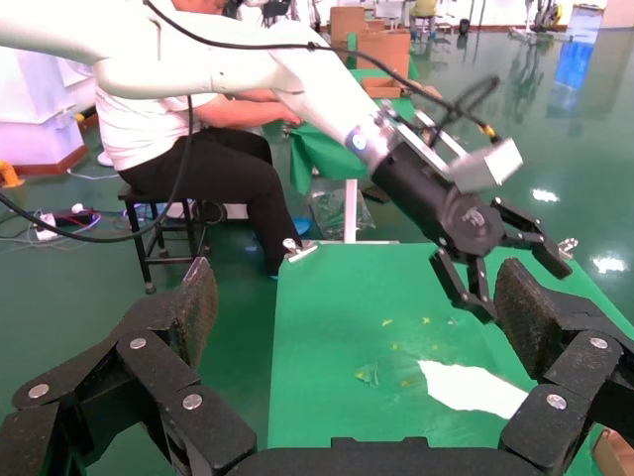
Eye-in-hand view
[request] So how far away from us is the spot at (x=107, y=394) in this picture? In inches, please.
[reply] Roughly 3.6 in from the viewpoint.
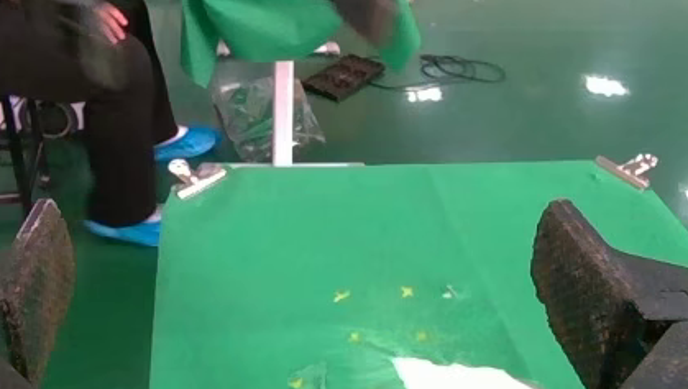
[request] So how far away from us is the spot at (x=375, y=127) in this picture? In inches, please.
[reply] Roughly 70.2 in from the viewpoint.
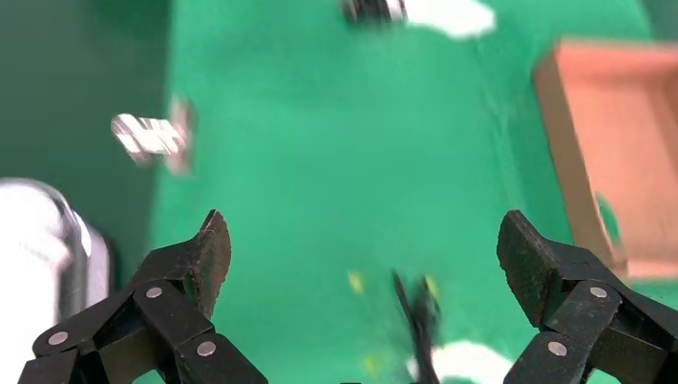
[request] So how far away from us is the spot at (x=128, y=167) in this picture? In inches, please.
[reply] Roughly 14.8 in from the viewpoint.
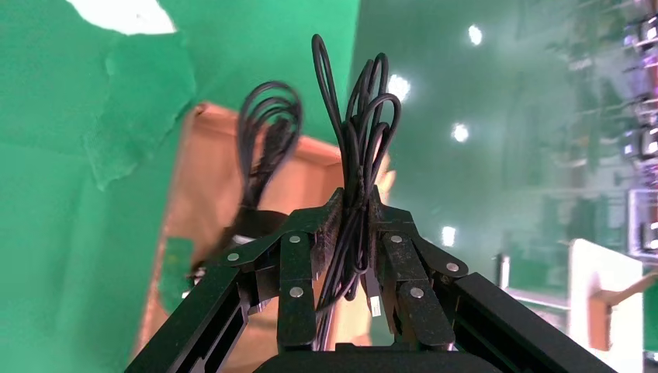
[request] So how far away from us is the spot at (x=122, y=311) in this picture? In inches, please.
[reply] Roughly 10.6 in from the viewpoint.
